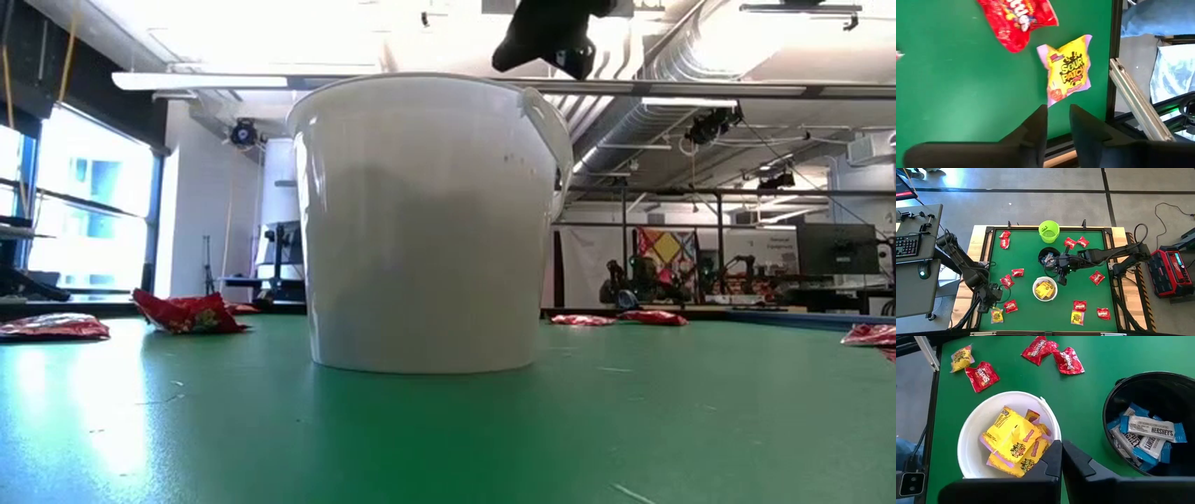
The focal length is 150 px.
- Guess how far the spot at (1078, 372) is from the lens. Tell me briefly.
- Maybe 36.2 cm.
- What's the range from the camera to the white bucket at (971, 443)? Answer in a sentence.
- The depth is 23.9 cm.
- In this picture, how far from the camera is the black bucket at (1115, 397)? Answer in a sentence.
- The black bucket at (1115, 397) sits about 23.3 cm away.
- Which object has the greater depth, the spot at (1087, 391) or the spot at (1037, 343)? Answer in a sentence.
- My answer is the spot at (1037, 343).
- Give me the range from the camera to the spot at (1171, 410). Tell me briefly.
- 24.4 cm or so.
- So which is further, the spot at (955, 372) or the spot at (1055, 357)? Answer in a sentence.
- The spot at (955, 372) sits farther back.
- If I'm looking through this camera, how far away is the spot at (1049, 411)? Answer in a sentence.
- That's 21.6 cm.
